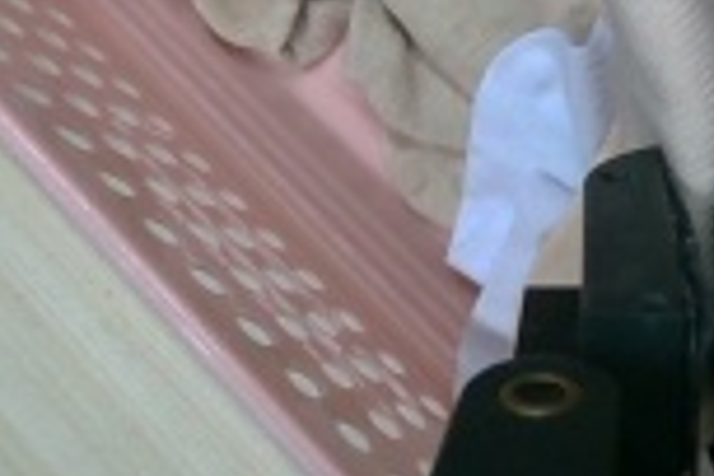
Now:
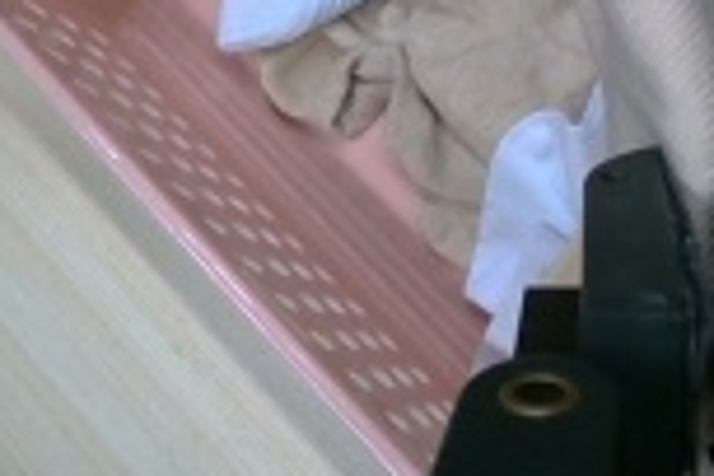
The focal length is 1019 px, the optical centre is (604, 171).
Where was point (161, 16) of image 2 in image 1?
out of view
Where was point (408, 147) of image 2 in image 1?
[374, 79]
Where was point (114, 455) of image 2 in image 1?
[35, 454]
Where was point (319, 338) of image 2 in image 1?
[252, 327]
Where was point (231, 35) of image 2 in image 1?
out of view
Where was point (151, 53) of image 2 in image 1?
out of view
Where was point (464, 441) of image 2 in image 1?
on the gripper
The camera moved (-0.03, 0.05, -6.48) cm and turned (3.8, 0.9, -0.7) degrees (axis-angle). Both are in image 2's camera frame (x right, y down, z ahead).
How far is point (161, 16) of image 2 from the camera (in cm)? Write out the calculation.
Match in image 1: out of view, so can't triangulate
Depth ≈ 36.6 cm
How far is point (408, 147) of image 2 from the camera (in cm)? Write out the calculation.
Match in image 1: (374, 79)
Lens distortion: small
Corrected for the turn = (374, 79) rotated by (-3.8, -0.9, 0.7) degrees = (359, 144)
Shift in x = 359 − 408 = -49 px
Pixels from centre = 359 − 604 = -245 px
Depth = (focal length × move right − pixels from centre × move ahead) / shift = (1019 × (-0.03) − (-245) × (-6.48)) / (-49) = (-30.57 − 1587.6) / (-49) = -1618.17 / (-49) = 33.0 cm
